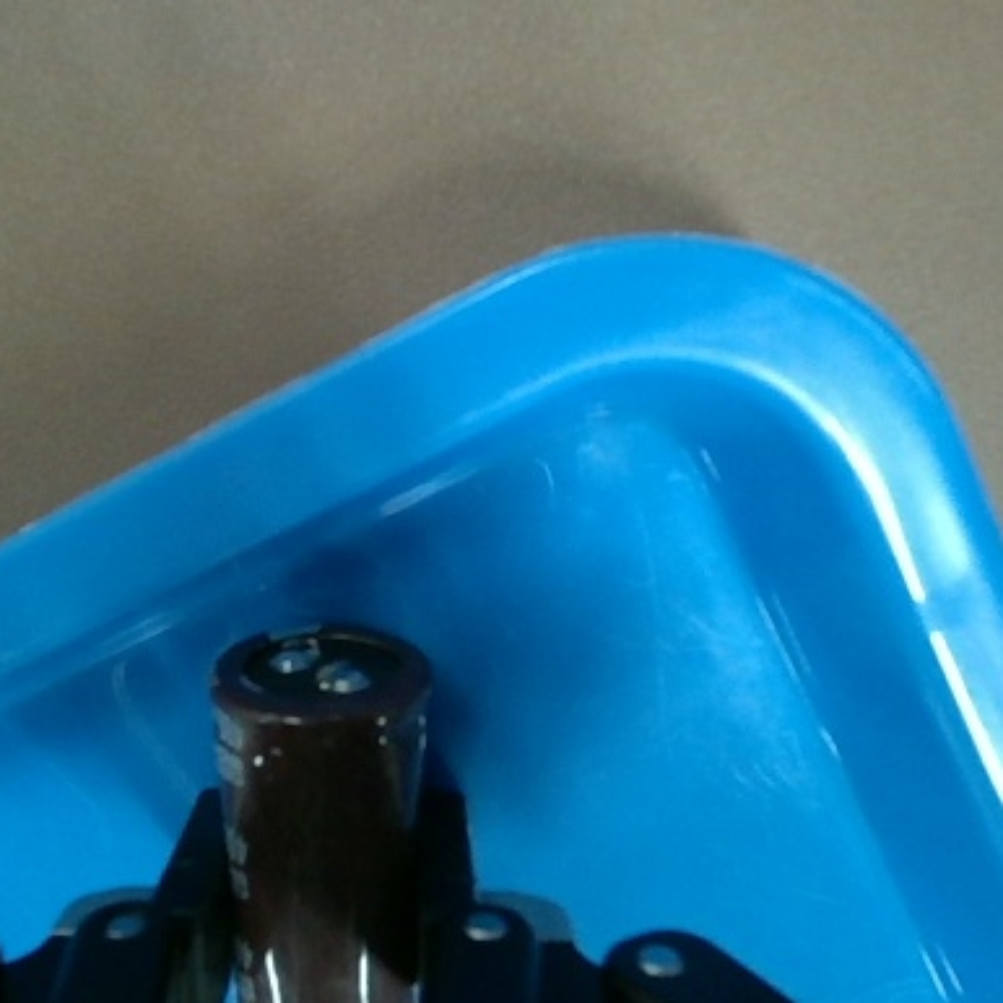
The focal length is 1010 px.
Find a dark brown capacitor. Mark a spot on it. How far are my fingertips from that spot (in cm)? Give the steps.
Where the fingertips would meet: at (329, 885), depth ≈ 16.4 cm
Dark brown capacitor: at (318, 708), depth ≈ 12.5 cm
Forward = object depth - fingertip depth = 12.5 - 16.4 = -3.9 cm
Right of the fingertips ≈ 0.1 cm
Down from the fingertips ≈ -3.7 cm
Straight-line distance = √(forward² + right² + down²) = √((-3.9)² + 0.1² + (-3.7)²) = 5.4 cm
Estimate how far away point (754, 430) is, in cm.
11.7
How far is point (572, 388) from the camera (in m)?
0.109
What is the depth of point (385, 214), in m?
0.136
